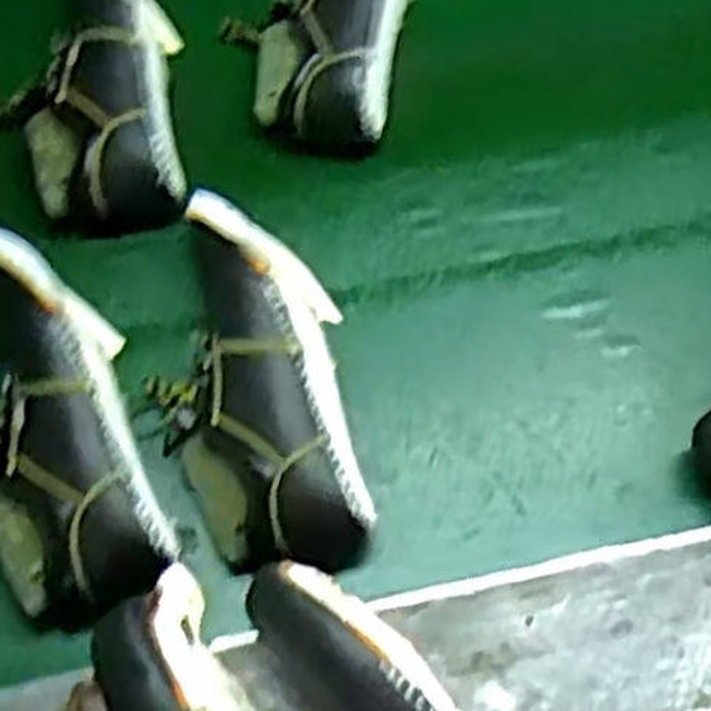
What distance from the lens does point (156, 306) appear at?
2.944ft

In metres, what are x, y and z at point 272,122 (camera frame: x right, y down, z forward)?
(-0.071, -0.198, 0.941)

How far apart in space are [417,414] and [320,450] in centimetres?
11.7

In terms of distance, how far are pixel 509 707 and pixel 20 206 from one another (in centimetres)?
55.4

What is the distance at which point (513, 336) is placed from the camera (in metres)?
0.89

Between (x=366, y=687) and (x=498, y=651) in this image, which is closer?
(x=366, y=687)

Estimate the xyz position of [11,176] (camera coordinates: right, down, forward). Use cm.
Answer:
(-28.5, -14.9, 93.3)

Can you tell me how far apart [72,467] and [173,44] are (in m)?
0.43

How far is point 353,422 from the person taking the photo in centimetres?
86.4

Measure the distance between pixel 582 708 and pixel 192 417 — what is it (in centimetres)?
33.4

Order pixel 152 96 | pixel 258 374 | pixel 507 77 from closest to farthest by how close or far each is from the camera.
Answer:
pixel 258 374, pixel 152 96, pixel 507 77

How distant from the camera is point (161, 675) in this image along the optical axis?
25.33 inches

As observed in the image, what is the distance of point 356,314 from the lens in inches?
35.48

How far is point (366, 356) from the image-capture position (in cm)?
88.6

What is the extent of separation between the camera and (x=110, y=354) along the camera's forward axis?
876 millimetres

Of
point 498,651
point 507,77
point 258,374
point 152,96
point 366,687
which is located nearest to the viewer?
point 366,687

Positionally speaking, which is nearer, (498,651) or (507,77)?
(498,651)

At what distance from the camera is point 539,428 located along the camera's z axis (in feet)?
2.81

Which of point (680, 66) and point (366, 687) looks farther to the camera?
point (680, 66)

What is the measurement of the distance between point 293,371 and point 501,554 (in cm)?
20.4

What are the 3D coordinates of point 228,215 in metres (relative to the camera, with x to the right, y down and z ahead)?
(-0.095, -0.105, 0.836)

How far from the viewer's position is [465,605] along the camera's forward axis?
0.74 metres

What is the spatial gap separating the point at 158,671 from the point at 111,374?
280 millimetres
